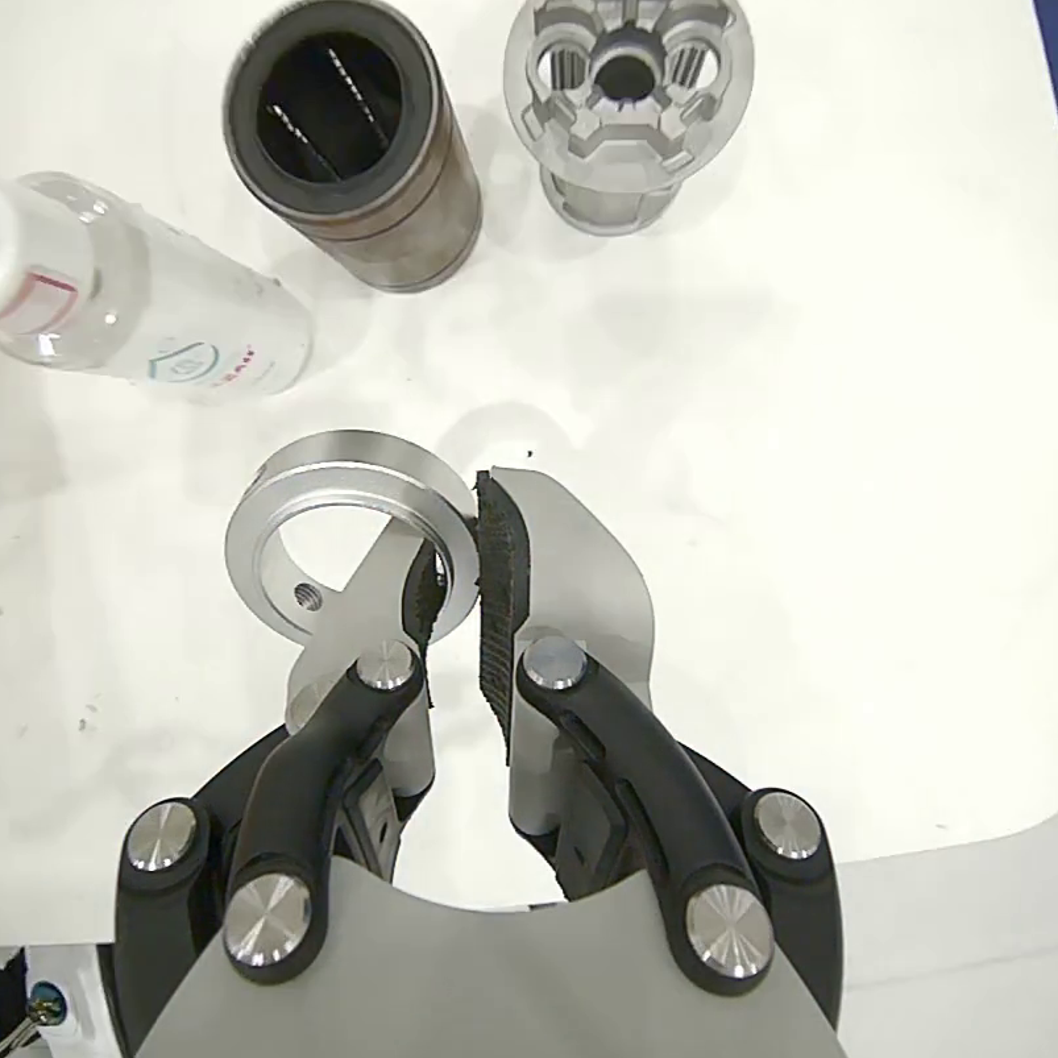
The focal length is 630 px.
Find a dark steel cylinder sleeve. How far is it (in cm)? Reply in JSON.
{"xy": [372, 174], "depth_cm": 13.6}
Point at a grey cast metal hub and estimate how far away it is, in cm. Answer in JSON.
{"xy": [623, 98], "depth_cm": 14.7}
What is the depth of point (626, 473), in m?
0.207
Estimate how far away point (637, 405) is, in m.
0.205
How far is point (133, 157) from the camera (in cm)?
21.1
